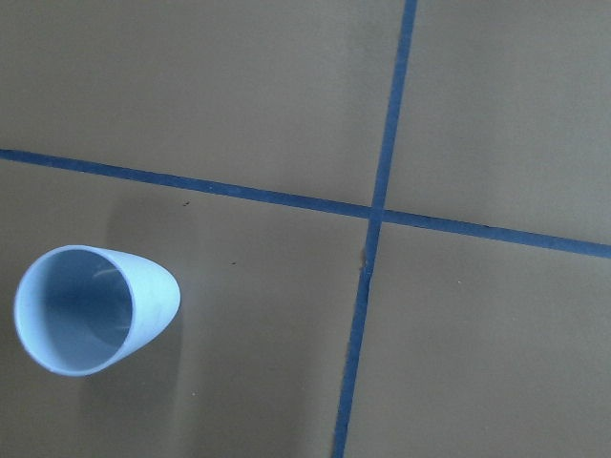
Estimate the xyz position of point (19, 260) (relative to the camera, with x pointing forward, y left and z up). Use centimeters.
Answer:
(38.4, 25.0, -2.8)

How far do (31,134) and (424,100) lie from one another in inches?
13.54

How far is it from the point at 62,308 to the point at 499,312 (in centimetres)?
32.8

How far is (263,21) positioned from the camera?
1.256 ft

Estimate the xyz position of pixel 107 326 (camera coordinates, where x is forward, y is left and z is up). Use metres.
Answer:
(0.343, 0.155, -0.077)

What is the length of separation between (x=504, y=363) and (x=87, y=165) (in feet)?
1.259

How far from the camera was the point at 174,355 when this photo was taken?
1.204 feet

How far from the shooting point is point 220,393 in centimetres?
36.1

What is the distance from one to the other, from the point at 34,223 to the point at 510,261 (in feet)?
1.320

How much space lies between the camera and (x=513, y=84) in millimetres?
361

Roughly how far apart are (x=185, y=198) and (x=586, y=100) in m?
0.339

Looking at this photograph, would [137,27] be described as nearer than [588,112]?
No

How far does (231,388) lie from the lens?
0.361 m

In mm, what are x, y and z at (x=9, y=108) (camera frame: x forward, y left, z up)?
(396, 268, 107)

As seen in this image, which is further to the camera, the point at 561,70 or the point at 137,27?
the point at 137,27

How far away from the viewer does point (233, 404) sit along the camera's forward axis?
360 millimetres

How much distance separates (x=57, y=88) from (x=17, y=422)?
0.292 m

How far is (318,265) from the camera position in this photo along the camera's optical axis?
0.363m

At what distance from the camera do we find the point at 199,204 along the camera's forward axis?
37.5 centimetres

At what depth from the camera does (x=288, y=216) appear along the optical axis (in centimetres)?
36.8

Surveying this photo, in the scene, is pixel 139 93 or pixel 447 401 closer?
pixel 447 401
